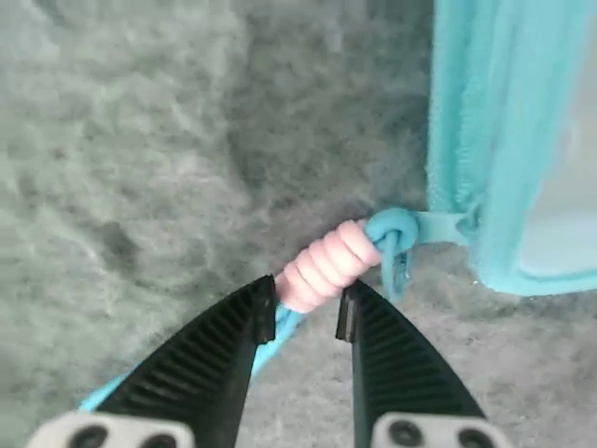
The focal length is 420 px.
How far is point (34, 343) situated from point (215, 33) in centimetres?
12.2

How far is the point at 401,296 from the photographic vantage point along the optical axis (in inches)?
5.55

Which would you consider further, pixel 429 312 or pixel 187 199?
pixel 429 312

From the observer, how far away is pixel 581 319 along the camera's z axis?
15.3cm

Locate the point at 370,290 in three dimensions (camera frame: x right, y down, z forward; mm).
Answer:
(19, 20, 125)

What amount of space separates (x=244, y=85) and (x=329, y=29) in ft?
0.076

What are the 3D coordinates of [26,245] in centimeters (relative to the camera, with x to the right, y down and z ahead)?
(-8.2, 0.6, 12.3)

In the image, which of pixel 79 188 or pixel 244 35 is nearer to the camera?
pixel 244 35

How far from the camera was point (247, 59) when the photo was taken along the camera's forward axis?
0.319 feet

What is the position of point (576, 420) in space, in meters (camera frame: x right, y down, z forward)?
(0.124, 0.090, 0.193)

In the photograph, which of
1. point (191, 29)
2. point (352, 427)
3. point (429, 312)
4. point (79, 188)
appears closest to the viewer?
point (191, 29)

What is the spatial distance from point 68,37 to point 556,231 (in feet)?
0.468

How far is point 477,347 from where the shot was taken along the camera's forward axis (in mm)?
161

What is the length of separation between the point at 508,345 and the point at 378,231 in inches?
3.32

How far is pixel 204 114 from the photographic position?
0.105m

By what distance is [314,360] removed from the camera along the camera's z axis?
157mm

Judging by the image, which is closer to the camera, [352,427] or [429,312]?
[429,312]

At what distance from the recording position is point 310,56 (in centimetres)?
9.8

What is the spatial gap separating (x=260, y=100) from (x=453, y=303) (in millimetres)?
97

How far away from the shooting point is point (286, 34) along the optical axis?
0.094m

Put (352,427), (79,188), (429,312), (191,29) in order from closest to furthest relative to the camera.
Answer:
(191,29) < (79,188) < (429,312) < (352,427)

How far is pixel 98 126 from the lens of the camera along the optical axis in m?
0.106

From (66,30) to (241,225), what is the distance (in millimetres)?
63
